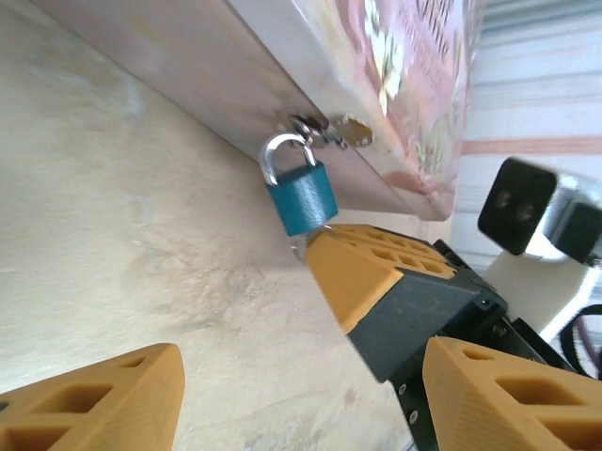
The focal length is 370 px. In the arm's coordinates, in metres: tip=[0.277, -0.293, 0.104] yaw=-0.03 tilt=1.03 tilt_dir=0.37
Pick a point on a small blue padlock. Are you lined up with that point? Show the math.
Small blue padlock: pixel (302, 194)
Spot straight below the gripper: (110, 295)
Offset right in the image: about 0.047 m
Offset up in the image: about 0.039 m
Image right, in the arm's axes = (cos(yaw), sin(yaw)) = (cos(-0.03), sin(-0.03)) = (1.000, -0.030)
Image up, in the arm's axes = (-sin(yaw), cos(yaw)) = (0.030, 1.000)
Move = offset right * image right + offset up * image up = 0.047 * (1.000, -0.030) + 0.039 * (0.030, 1.000) = (0.048, 0.038) m
Target = tip + move = (0.277, -0.293) + (0.048, 0.038) = (0.325, -0.255) m
Distance to move = sqrt(0.048^2 + 0.038^2) = 0.061 m
Lined up (within 0.02 m)? 0.061 >= 0.02, so no
